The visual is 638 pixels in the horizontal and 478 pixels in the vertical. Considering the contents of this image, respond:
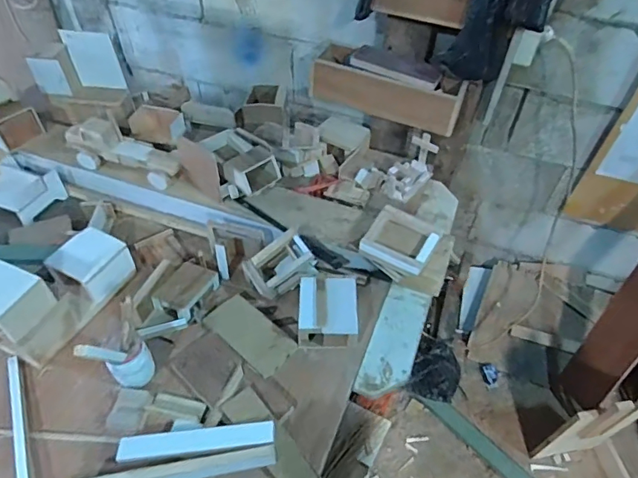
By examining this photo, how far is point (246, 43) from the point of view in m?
1.418

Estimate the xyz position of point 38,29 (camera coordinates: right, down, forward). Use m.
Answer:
(-0.894, -0.674, 1.551)

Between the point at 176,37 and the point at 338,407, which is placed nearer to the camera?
the point at 338,407

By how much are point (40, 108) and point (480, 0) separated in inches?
42.99

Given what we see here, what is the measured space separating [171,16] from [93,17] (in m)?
0.301

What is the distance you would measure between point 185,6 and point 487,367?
1531mm

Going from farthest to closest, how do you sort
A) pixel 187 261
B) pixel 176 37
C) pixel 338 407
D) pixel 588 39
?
pixel 176 37 → pixel 588 39 → pixel 187 261 → pixel 338 407

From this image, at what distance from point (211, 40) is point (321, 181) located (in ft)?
2.148

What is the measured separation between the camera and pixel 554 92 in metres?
1.149

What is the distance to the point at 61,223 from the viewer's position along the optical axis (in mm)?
1105

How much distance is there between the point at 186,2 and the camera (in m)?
1.381

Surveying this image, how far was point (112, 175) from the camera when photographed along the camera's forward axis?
112.9 cm

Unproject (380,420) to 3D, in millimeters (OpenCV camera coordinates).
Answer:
(194, 565, 1427)

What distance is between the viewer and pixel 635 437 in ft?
4.577

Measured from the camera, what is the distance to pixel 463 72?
102.6 centimetres

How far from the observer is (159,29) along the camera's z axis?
150.8 centimetres

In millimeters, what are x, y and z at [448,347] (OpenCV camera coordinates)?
(460, 383, 1596)

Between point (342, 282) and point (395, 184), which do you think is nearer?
point (342, 282)

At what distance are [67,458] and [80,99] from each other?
0.871 metres

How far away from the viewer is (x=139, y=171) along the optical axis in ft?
3.467

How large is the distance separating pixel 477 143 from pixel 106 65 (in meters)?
1.041

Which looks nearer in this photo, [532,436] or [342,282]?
[342,282]

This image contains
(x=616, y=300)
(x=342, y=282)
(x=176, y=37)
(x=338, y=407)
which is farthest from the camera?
(x=176, y=37)
